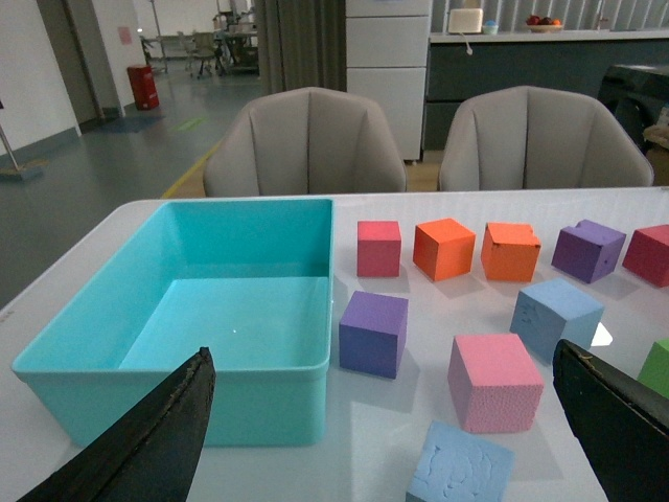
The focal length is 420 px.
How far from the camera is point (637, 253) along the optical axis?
0.569 m

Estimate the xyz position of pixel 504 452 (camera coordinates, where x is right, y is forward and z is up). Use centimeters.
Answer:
(11.5, 28.1, -13.2)

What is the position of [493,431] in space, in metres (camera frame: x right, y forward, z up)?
(0.139, 0.361, -0.152)

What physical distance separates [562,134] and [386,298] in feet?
2.766

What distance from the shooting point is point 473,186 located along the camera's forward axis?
101.2cm

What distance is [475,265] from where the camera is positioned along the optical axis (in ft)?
2.004

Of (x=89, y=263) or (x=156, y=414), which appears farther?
(x=89, y=263)

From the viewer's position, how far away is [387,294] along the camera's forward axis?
553 millimetres

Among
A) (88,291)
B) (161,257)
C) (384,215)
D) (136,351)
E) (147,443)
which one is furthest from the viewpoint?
(384,215)

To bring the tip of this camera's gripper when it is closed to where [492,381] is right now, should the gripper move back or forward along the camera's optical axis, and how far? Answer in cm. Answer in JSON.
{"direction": "forward", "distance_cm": 23.2}

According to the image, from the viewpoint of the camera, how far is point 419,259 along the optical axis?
59.4 cm

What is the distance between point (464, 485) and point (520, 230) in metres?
0.392

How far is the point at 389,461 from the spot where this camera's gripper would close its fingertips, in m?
0.285

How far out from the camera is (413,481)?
0.265 meters

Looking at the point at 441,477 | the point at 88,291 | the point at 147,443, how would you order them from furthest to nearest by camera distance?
the point at 88,291 → the point at 441,477 → the point at 147,443

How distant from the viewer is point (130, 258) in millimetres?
471

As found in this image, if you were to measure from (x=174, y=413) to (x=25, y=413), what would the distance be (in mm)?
426

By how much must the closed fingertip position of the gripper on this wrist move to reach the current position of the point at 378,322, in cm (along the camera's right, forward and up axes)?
(3.3, 29.7, -4.1)

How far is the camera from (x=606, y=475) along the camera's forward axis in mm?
84

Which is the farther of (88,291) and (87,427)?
(88,291)

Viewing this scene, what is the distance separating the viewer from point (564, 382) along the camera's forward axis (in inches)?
3.77

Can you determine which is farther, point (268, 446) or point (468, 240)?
point (468, 240)

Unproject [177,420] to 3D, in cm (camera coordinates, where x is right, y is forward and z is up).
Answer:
(-3.0, 8.0, -3.1)

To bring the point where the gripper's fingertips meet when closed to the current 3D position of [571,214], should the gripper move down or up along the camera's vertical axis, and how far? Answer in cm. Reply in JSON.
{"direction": "up", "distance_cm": 9.9}

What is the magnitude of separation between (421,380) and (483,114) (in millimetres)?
800

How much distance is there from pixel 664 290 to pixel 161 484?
0.662m

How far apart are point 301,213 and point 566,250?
0.368 m
